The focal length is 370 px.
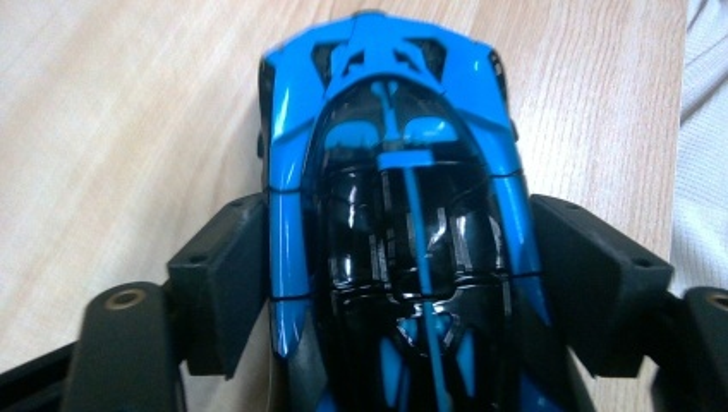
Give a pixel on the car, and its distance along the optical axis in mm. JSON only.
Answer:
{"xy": [395, 213], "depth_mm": 74}

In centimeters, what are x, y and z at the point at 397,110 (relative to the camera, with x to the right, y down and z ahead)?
(0.8, -2.2, 8.5)

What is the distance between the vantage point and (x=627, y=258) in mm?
63

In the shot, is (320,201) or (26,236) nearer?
(320,201)

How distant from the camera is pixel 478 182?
0.080 m

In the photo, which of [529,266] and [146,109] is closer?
[529,266]

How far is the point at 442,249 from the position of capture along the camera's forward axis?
73 millimetres

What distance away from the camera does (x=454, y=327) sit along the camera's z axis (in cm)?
6.9

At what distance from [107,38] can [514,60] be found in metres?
0.144

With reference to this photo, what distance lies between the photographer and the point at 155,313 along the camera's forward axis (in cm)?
5.8

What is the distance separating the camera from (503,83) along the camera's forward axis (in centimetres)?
9.2

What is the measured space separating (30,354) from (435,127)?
11.6 centimetres

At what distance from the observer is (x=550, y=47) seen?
0.452 ft

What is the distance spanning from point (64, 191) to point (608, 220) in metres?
0.165

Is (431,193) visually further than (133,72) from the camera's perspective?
No

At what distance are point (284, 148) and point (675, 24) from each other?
0.535ft

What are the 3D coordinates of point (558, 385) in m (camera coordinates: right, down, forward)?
(0.037, 0.034, 0.070)

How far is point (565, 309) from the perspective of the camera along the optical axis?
75mm
